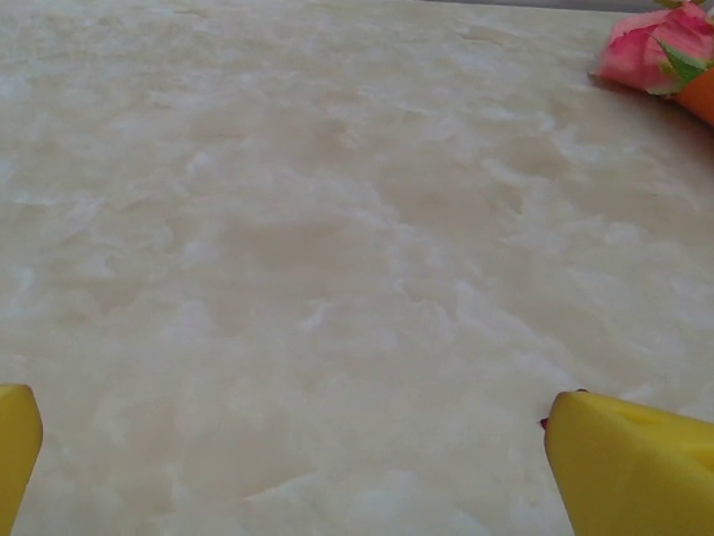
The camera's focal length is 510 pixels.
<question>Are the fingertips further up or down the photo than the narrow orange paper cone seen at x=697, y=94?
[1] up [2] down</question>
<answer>[2]</answer>
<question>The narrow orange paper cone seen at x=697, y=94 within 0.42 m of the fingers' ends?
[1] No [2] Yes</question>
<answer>[2]</answer>
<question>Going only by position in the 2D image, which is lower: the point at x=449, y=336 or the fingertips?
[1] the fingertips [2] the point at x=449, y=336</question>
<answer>[1]</answer>
